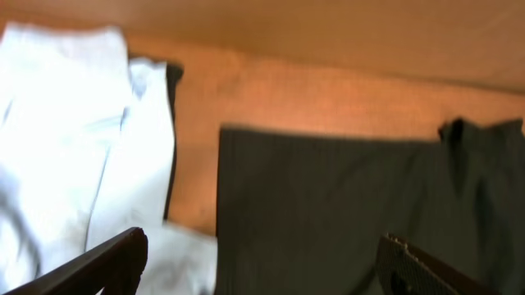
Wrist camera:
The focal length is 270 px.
What is the Euclidean distance from the gripper fingertips to the dark fabric at pixel (317, 193), in cm? around 31.6cm
